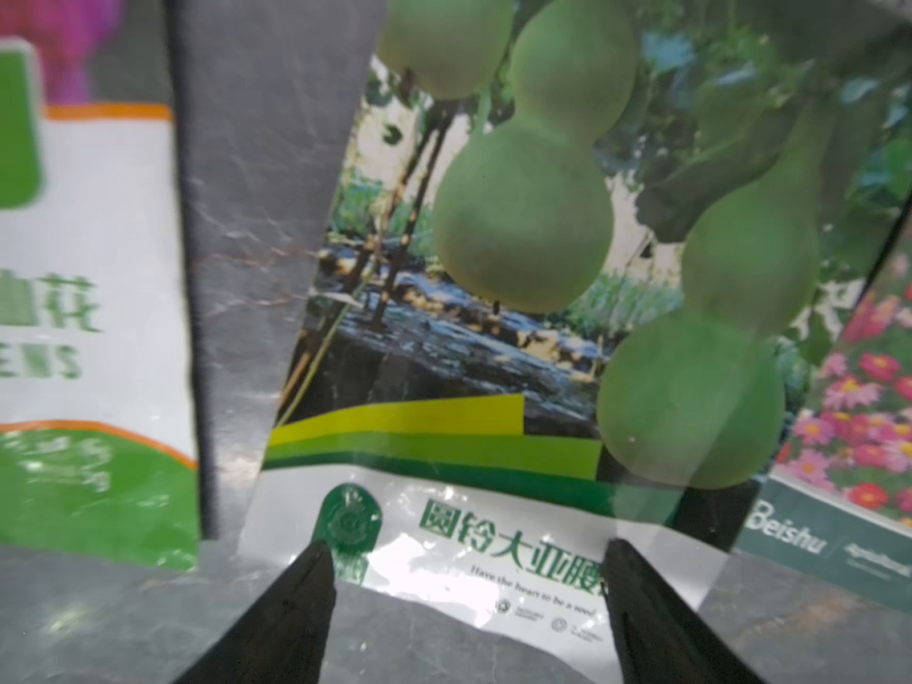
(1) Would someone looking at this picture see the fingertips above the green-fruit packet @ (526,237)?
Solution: No.
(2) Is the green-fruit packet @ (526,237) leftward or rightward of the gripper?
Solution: To center on the green-fruit packet @ (526,237), the arm must translate right.
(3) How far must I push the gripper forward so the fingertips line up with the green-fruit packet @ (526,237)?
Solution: The approach depth from the fingertips to the green-fruit packet @ (526,237) is about 0.9in.
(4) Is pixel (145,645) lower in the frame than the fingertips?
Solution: Yes.
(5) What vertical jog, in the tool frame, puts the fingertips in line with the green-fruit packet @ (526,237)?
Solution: The gripper's vertical error to the green-fruit packet @ (526,237), expressed in its own frame, is 2.7in up.
